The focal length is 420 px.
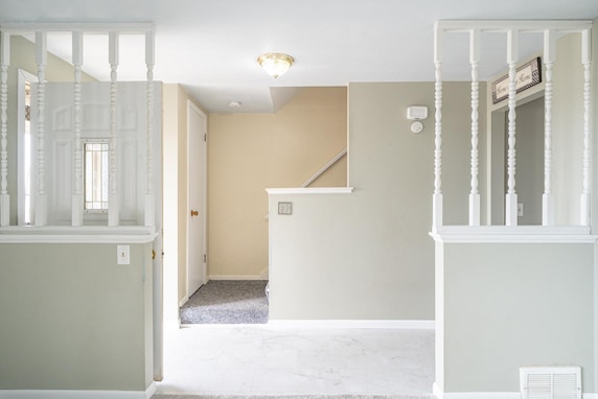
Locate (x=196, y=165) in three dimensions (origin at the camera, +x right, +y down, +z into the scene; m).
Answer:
(-1.17, -0.39, 4.76)

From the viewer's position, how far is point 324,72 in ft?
11.8

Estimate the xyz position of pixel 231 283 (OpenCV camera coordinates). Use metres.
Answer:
(-0.84, 1.04, 5.17)

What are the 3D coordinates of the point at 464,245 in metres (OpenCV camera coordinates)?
(0.96, 0.27, 2.41)

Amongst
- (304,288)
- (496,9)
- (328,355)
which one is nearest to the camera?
(496,9)

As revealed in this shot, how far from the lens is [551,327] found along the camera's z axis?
7.87 feet

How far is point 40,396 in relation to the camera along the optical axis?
2.44 metres

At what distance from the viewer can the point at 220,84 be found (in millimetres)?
3949

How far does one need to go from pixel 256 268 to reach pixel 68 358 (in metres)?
3.06

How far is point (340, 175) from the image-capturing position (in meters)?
4.90

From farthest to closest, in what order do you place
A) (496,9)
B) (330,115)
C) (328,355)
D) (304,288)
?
(330,115)
(304,288)
(328,355)
(496,9)

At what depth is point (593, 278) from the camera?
2392 mm

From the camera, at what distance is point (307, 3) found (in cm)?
226

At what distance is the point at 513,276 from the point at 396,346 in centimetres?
130

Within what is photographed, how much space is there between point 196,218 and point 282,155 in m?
1.39

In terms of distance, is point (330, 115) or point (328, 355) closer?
point (328, 355)

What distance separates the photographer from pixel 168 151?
395 centimetres

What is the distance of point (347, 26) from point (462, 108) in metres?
1.81

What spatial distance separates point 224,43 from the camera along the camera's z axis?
9.39ft

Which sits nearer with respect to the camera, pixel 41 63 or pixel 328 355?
pixel 41 63

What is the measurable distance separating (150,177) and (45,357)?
4.00 ft

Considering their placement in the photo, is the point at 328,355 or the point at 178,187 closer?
the point at 328,355

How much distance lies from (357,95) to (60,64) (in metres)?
2.45
